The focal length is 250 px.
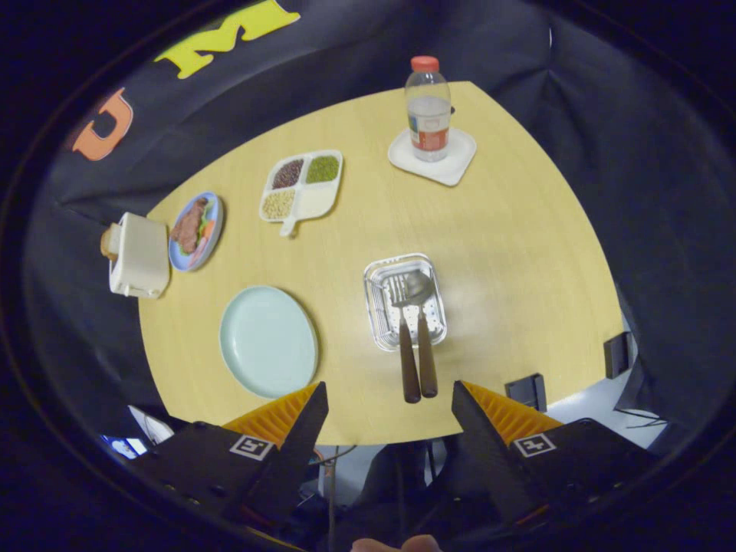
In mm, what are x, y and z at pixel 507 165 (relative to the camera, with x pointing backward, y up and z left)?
(-332, 220, -230)

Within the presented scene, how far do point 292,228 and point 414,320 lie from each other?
0.836 feet

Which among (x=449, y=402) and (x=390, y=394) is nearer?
(x=449, y=402)

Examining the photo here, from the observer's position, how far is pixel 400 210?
0.366m

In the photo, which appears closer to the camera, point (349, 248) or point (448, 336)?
point (448, 336)

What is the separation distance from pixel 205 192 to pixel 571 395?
2.875ft

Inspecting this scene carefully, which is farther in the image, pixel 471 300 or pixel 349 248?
pixel 349 248

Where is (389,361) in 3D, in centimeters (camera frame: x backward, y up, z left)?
(-32.4, -13.6, -2.7)

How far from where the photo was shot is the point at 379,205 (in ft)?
1.241

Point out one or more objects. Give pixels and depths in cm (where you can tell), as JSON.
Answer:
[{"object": "toaster", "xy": [139, 257]}, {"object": "food plate", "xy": [196, 230], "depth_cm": 45.8}, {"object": "bottle", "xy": [428, 107], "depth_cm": 23.7}, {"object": "fork", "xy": [406, 360]}, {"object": "coaster", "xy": [455, 165], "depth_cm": 35.2}, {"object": "wire cutlery holder", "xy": [378, 313]}]

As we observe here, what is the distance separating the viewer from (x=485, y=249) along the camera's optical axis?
0.319m

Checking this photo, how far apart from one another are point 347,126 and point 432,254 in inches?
15.03

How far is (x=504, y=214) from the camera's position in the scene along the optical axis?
12.59 inches

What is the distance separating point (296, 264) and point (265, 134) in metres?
0.475

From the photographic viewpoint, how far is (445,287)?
1.062 ft

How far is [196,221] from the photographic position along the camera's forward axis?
45.8cm

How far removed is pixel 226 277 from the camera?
434 millimetres

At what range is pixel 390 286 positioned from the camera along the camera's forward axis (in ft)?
1.062
